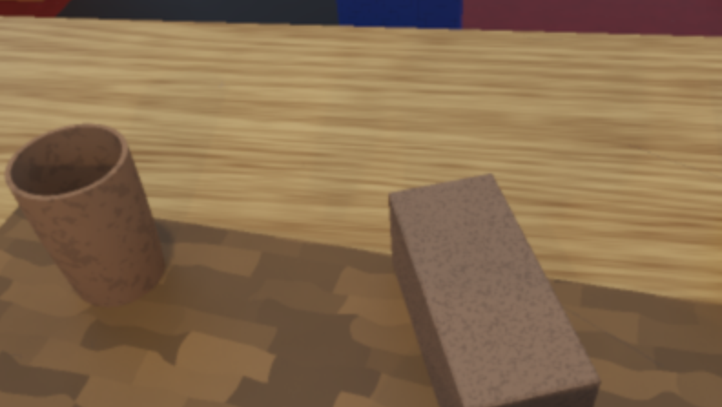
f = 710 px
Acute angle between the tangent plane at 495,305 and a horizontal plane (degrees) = 0
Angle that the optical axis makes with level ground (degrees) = 42
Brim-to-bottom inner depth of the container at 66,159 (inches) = 1.9
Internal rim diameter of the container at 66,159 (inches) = 1.4
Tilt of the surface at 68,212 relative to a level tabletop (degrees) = 89
